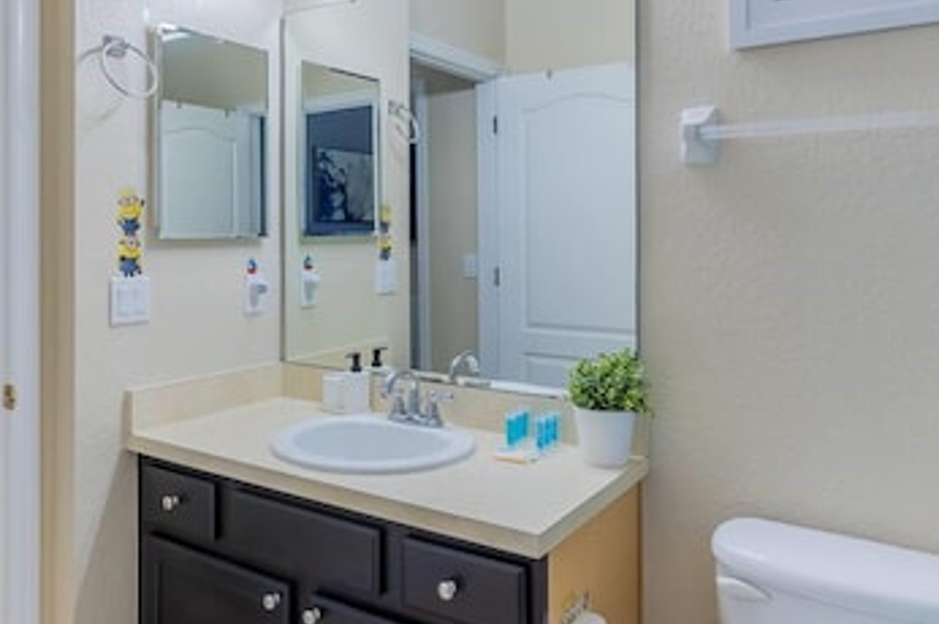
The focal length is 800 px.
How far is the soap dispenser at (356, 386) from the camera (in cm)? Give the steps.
Opposite edges: (358, 351), (356, 413)
Physical size ≈ 17.1 cm
Size in the image = √((358 - 356)² + (413 - 351)²) = 62 px
Depth = focal length · physical size / size in the image = 800 · 17.1 / 62 = 220.6 cm
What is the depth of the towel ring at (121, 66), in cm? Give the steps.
Opposite edges: (93, 44), (156, 94)
Physical size ≈ 19.8 cm
Size in the image = √((156 - 93)² + (94 - 44)²) = 80 px
Depth = focal length · physical size / size in the image = 800 · 19.8 / 80 = 198.0 cm
